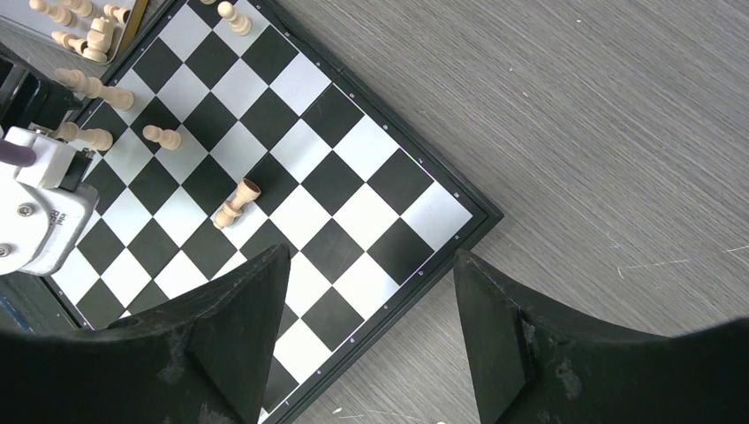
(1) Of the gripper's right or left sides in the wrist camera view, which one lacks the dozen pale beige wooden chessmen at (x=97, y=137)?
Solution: Right.
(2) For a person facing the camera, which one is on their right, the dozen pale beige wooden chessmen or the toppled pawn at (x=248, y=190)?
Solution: The dozen pale beige wooden chessmen.
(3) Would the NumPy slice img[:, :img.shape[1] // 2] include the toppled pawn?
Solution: Yes.
